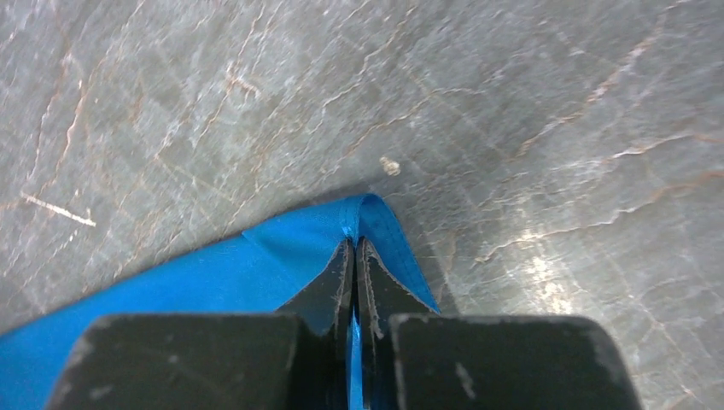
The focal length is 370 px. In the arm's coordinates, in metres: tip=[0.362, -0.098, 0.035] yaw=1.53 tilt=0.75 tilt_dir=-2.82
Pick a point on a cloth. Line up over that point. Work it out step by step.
Cloth: pixel (242, 275)
Going straight down, the gripper lands at: (371, 234)
Gap right in the image ≈ -0.076 m
Gap up in the image ≈ -0.031 m
Image right, in the arm's axes = (cos(yaw), sin(yaw)) = (cos(1.53), sin(1.53)) = (0.041, 0.999)
Image up, in the arm's axes = (-sin(yaw), cos(yaw)) = (-0.999, 0.041)
Move = gap right × image right + gap up × image up = -0.076 × (0.041, 0.999) + (-0.031) × (-0.999, 0.041) = (0.028, -0.077) m
Goal = tip + move = (0.362, -0.098) + (0.028, -0.077) = (0.390, -0.175) m
Length of the move = √(0.028² + (-0.077)²) = 0.082 m
Lined up before moving (within 0.02 m)? 0.082 ≥ 0.02, so no
